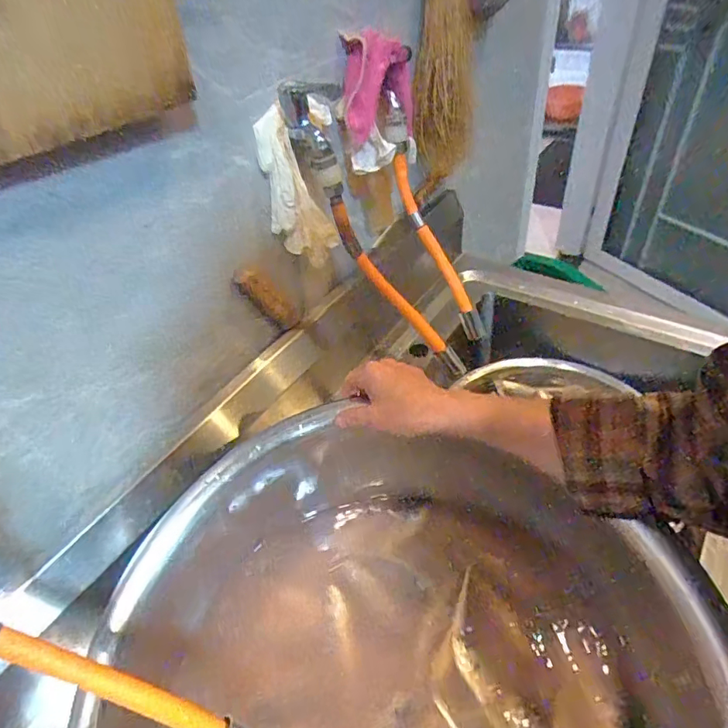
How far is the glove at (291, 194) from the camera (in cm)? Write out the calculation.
Edges: (254, 123), (320, 267)
Actual span ≈ 18.0 cm
Span in the image = √((320 - 254)² + (267 - 123)²) = 158 px
Focal length ≈ 490 px
Distance from the camera = focal length × actual span / span in the image = 490 × 18.0 / 158 = 55.8 cm
